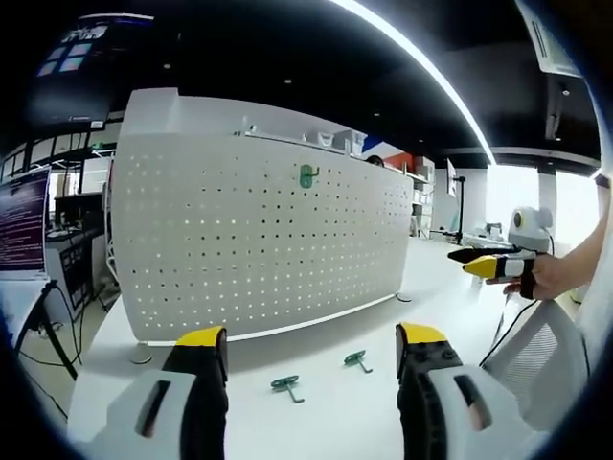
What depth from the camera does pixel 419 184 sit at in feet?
13.10

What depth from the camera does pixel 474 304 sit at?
468 millimetres

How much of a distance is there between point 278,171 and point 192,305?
0.28 meters

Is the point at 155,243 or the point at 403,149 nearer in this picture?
the point at 155,243

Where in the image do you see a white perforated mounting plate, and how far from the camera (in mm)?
(259,240), 339 mm

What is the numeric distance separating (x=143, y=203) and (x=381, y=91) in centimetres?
316.6

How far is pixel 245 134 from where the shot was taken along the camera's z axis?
2.00m

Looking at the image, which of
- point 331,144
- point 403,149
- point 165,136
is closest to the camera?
point 165,136

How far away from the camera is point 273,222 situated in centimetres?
34.8

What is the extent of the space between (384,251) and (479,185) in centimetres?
562.0

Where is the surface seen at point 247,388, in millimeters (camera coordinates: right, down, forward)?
(-91, 230, 226)

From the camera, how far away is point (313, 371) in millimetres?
280

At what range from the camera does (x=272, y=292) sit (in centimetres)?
36.8

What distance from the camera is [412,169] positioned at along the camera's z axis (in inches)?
173.65

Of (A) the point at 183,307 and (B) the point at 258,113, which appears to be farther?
(B) the point at 258,113

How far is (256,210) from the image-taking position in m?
0.33

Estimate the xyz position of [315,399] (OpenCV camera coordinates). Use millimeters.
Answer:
(9, 236, 219)

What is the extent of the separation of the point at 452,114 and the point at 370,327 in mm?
3857
